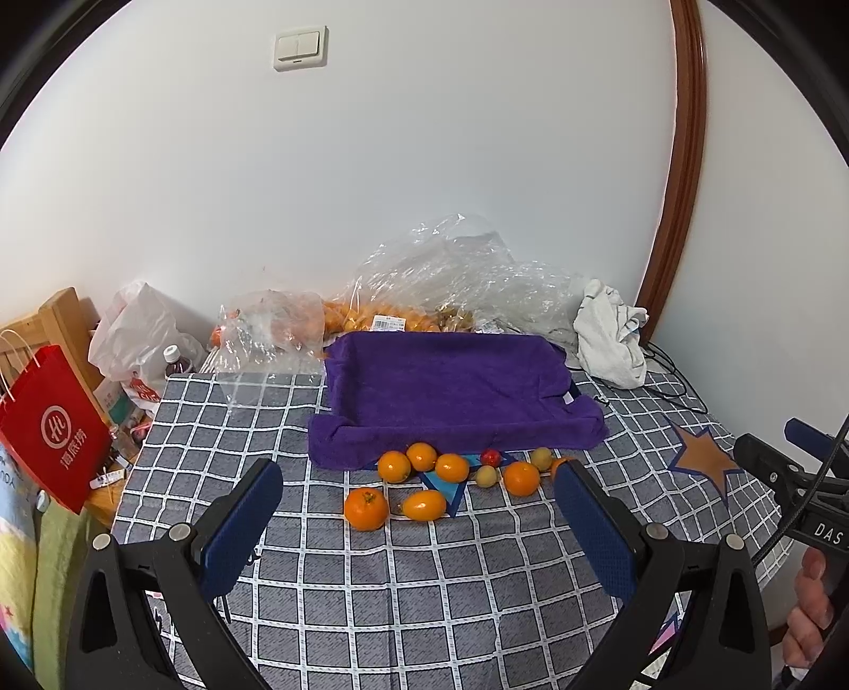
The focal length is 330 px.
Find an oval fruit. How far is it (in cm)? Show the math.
Pixel: (423, 506)
Endpoints: (401, 505), (446, 505)
Size in the image = 446 - 401 = 45 px
True size: about 4.2 cm
Depth = focal length * true size / size in the image = 330 * 4.2 / 45 = 30.8 cm
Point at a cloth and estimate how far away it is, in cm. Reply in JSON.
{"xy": [608, 327], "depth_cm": 49.5}
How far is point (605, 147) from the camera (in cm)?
46.8
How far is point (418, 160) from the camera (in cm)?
47.9
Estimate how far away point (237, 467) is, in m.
0.321
